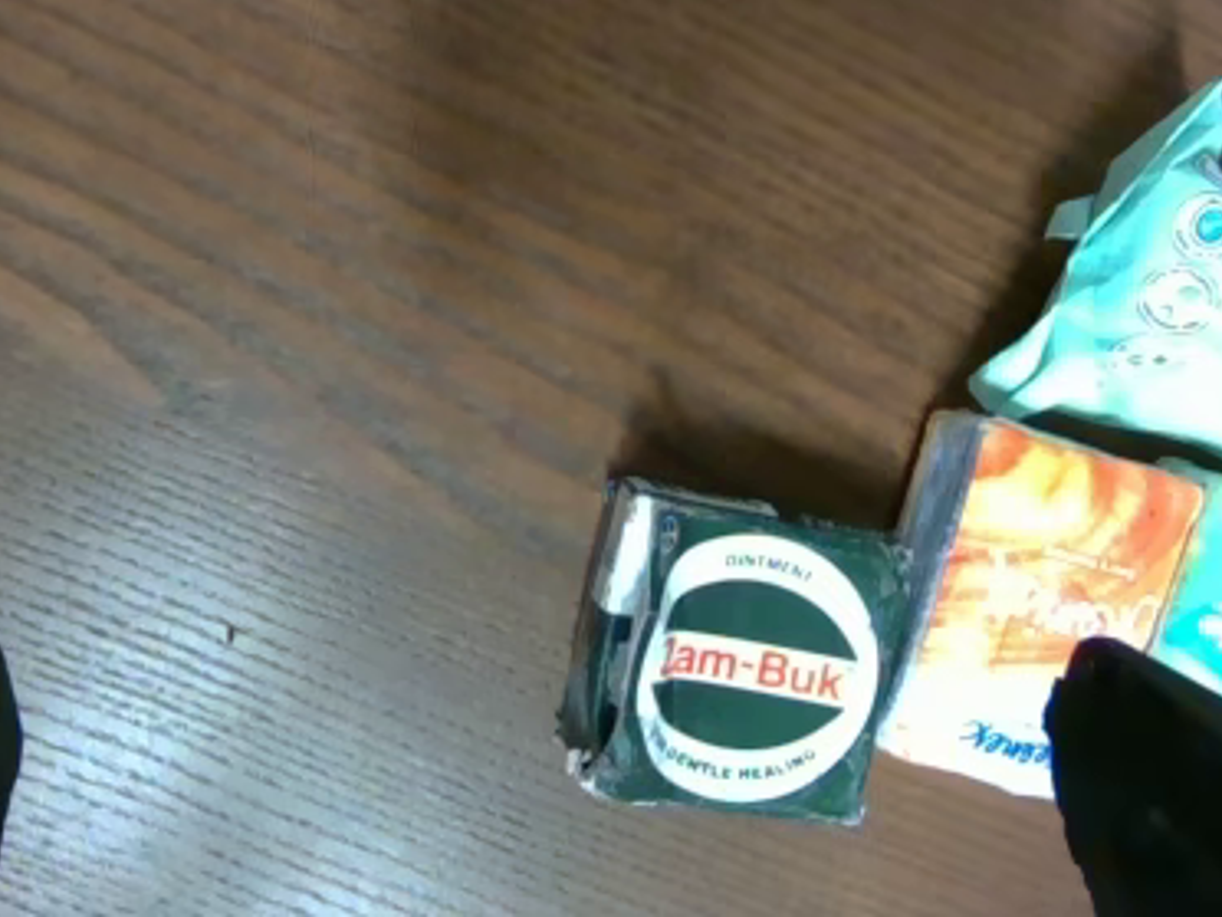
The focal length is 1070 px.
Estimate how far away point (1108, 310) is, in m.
0.215
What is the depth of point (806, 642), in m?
0.217
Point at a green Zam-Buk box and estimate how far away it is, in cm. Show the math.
Position in the image: (747, 609)
Opposite edges: (576, 630), (885, 691)
Span in pixels = √((885 - 576)² + (691 - 630)²) = 315 px
Physical span ≈ 6.5 cm
Depth = focal length × physical span / span in pixels = 1070 × 6.5 / 315 = 22.1 cm
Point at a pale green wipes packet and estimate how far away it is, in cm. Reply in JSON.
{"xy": [1213, 343], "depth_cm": 21.2}
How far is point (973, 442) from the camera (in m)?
0.222
